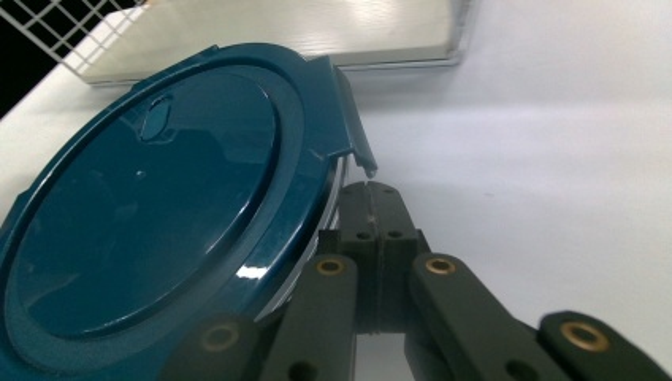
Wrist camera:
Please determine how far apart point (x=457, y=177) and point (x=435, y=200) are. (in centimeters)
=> 1.5
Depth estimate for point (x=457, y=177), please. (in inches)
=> 6.0
